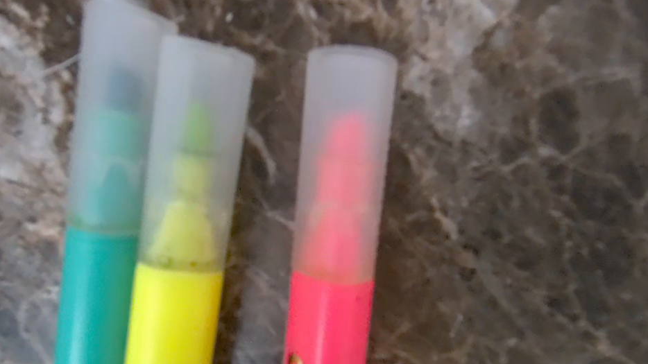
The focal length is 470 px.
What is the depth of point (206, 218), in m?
0.081
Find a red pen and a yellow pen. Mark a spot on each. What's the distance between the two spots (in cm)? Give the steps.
Red pen: pixel (332, 270), depth ≈ 7.9 cm
Yellow pen: pixel (203, 91), depth ≈ 7.6 cm
Gap across the image ≈ 3.5 cm
Depth gap = 7.9 − 7.6 = 0.3 cm
Distance = √(gap across the image² + depth gap²) = √(3.5² + 0.3²) = 3.5 cm
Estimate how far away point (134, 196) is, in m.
0.081
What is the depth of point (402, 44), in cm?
8.5
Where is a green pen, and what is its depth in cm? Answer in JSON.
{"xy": [106, 114], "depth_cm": 7.9}
